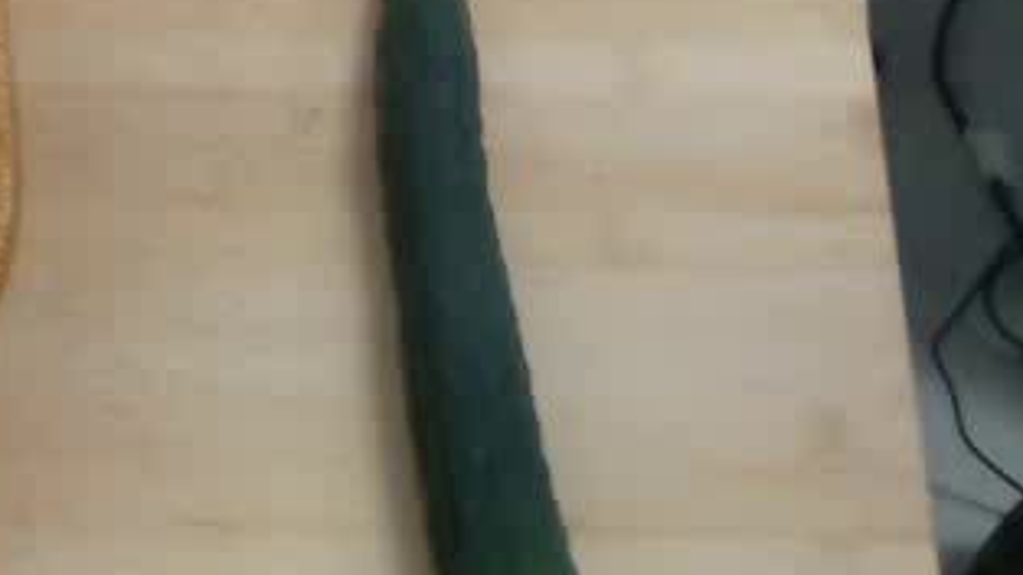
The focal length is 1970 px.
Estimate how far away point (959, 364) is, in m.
1.34
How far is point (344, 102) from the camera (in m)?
0.67
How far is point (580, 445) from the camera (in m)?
0.61
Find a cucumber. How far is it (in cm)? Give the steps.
Pixel: (485, 325)
Edges: (396, 332), (514, 308)
Span in the image = √((514 − 396)² + (332 − 308)²) = 120 px
True span ≈ 3.8 cm
Distance = focal length × true span ÷ span in the image = 1970 × 3.8 ÷ 120 = 62.4 cm
